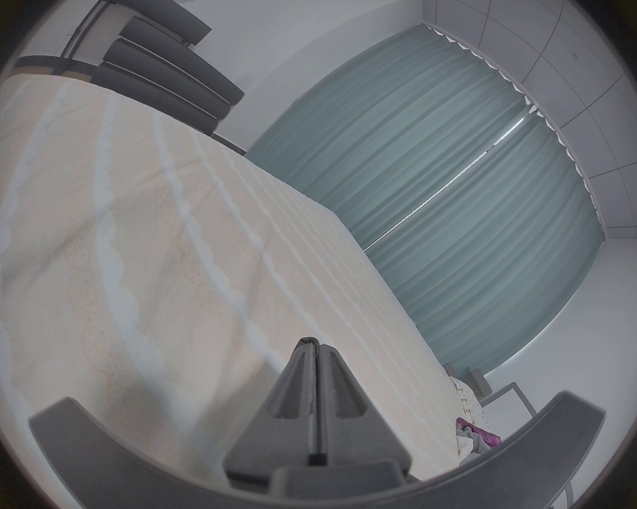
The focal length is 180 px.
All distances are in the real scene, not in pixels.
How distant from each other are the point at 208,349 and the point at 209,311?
0.026m

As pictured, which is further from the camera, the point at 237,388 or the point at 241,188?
the point at 241,188

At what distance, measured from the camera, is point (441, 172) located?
46.73 inches

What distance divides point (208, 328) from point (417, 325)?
1625mm

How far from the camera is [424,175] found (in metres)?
1.238

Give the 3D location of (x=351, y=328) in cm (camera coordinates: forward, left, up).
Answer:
(26.1, -5.0, -11.4)

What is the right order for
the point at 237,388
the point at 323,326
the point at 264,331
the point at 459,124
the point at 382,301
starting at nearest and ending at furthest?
the point at 237,388 → the point at 264,331 → the point at 323,326 → the point at 382,301 → the point at 459,124

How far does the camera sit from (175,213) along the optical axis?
12.7 centimetres

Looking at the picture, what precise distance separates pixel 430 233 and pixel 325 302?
4.422ft

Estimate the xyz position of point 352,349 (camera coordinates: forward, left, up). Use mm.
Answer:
(223, -46, -128)

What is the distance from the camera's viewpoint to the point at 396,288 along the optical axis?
1377 mm

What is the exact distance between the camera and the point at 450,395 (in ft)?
1.947

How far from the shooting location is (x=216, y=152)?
27.3cm

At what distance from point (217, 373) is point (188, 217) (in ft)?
0.432

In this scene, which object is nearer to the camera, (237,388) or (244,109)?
(237,388)

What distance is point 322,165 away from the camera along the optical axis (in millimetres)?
1529

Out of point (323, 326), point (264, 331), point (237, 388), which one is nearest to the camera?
point (237, 388)

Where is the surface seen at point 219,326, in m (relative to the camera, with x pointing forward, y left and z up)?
(0.104, 0.066, -0.048)

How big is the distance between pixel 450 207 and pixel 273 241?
149.1cm

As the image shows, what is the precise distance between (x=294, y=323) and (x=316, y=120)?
6.297 feet

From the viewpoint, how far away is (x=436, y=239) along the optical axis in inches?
49.06

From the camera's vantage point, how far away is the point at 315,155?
1.544 m
